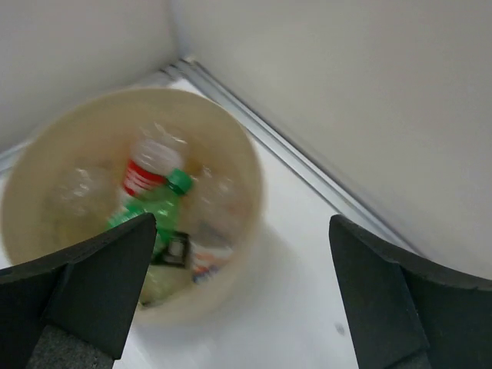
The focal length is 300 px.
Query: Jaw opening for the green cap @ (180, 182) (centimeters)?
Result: Approx. 2.9 cm.
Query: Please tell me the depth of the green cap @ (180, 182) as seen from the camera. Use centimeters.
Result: Approx. 36.3 cm.
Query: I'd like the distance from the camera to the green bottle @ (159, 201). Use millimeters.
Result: Approx. 356 mm.
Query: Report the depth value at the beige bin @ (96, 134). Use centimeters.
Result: Approx. 34.2 cm.
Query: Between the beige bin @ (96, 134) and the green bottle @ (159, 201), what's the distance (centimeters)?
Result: Approx. 10.4 cm.
